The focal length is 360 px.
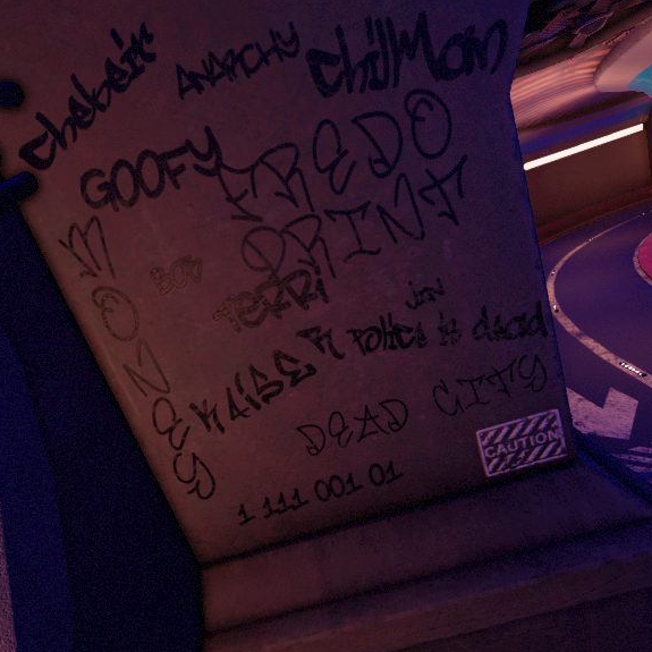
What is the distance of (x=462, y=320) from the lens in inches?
145

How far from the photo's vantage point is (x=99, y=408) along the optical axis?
3563 millimetres

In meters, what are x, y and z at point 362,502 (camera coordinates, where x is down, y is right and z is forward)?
(2.03, 0.42, 4.16)

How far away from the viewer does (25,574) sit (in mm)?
2198

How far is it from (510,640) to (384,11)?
21.1ft

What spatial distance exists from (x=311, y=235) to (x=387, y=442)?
235 cm

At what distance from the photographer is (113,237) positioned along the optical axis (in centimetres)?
346

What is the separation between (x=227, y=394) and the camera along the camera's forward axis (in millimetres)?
3837

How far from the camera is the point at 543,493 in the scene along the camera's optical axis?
398 cm

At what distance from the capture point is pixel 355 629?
145 inches

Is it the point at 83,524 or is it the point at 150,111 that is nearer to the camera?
the point at 83,524

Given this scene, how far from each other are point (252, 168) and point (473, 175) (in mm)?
2031

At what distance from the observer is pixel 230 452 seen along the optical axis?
157 inches

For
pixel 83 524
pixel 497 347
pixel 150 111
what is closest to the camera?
pixel 83 524

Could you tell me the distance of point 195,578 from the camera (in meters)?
4.17

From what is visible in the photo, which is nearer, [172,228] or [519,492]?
[172,228]

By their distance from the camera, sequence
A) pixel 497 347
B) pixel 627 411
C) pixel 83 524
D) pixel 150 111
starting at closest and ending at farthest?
pixel 83 524
pixel 150 111
pixel 497 347
pixel 627 411

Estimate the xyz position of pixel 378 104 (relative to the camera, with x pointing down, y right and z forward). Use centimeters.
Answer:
(-195, 46, 322)

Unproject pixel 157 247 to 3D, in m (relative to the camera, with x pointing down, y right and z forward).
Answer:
(-0.75, -1.63, 3.48)

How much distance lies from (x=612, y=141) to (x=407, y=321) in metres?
55.1

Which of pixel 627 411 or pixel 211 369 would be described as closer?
pixel 211 369

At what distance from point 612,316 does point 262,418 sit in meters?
20.0

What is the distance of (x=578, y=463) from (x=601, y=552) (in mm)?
852
